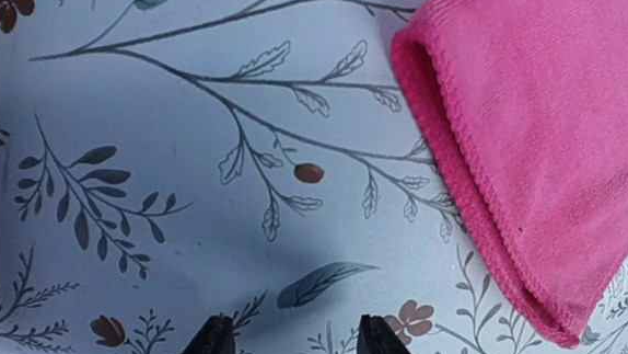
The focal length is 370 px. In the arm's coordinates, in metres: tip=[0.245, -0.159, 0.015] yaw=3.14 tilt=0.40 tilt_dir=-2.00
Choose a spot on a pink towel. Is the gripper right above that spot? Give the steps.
Pink towel: at (521, 64)
Spot straight below the gripper: (289, 312)
Offset right in the image ≈ 0.073 m
Offset up in the image ≈ 0.075 m
Image right, in the arm's axes = (cos(yaw), sin(yaw)) = (cos(3.14), sin(3.14)) = (-1.000, 0.002)
Image up, in the arm's axes = (-sin(yaw), cos(yaw)) = (-0.002, -1.000)
Move = offset right × image right + offset up × image up = 0.073 × (-1.000, 0.002) + 0.075 × (-0.002, -1.000) = (-0.073, -0.075) m
Target = tip + move = (0.245, -0.159) + (-0.073, -0.075) = (0.172, -0.234) m
Distance to move = √((-0.073)² + (-0.075)²) = 0.105 m
Lined up (within 0.02 m)? 0.105 ≥ 0.02, so no
